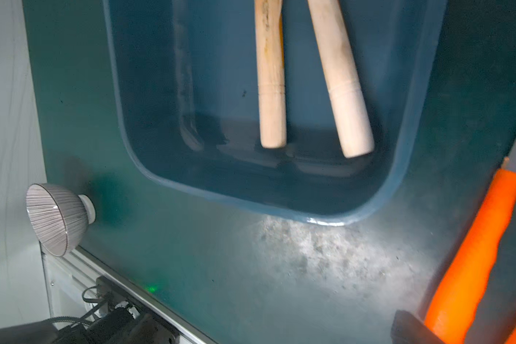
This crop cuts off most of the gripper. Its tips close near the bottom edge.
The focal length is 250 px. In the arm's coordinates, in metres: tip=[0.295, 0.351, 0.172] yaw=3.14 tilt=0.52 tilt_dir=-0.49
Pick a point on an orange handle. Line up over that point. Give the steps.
Orange handle: at (463, 284)
Where the gripper would land: (341, 214)
Gap right in the image ≈ 0.094 m
Gap up in the image ≈ -0.033 m
Image right, in the arm's axes = (cos(yaw), sin(yaw)) = (cos(3.14), sin(3.14)) = (-1.000, 0.002)
Image up, in the arm's axes = (-sin(yaw), cos(yaw)) = (-0.002, -1.000)
Move = gap right · image right + gap up · image up = 0.094 · (-1.000, 0.002) + (-0.033) · (-0.002, -1.000) = (-0.094, 0.033) m
Target = tip + move = (0.295, 0.351) + (-0.094, 0.033) = (0.201, 0.384) m
Length of the move = √((-0.094)² + 0.033²) = 0.100 m
Lined up to begin with (within 0.02 m)? 0.100 ≥ 0.02, so no
